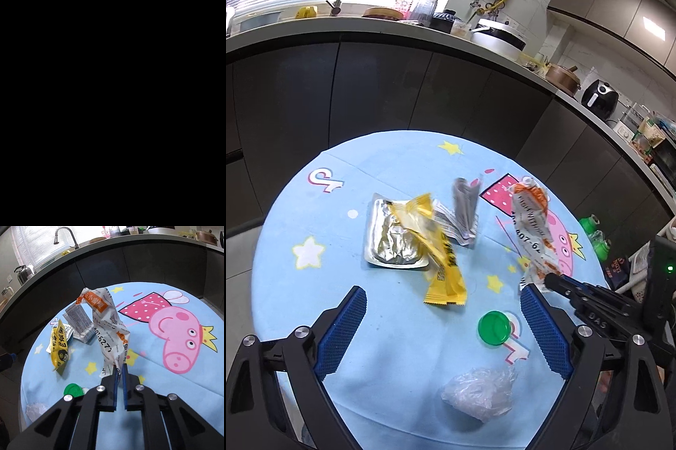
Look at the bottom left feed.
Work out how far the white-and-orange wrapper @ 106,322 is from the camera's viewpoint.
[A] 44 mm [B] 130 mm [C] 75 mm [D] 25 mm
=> [B] 130 mm
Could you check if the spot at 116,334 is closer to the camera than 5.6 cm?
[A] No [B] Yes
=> [A] No
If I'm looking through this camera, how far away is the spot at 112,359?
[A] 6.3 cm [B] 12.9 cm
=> [B] 12.9 cm
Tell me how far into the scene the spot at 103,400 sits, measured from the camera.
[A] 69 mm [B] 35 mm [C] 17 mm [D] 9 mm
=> [A] 69 mm
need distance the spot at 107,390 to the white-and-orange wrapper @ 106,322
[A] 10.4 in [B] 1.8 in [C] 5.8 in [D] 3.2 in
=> [D] 3.2 in
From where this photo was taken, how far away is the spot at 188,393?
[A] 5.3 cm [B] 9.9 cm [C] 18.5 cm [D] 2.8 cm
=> [B] 9.9 cm
